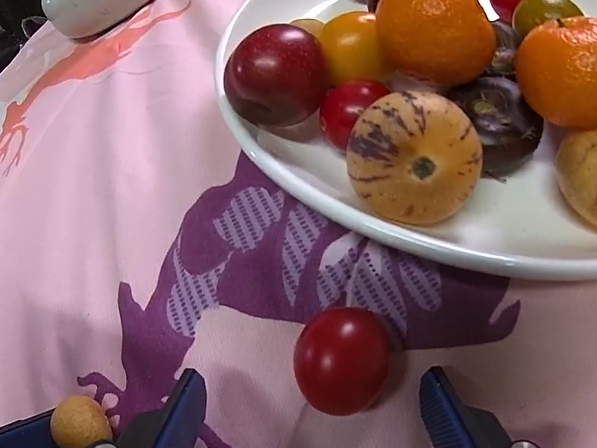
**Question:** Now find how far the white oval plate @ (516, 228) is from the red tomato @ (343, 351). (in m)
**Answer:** 0.077

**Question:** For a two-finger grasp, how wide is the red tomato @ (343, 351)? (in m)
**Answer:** 0.028

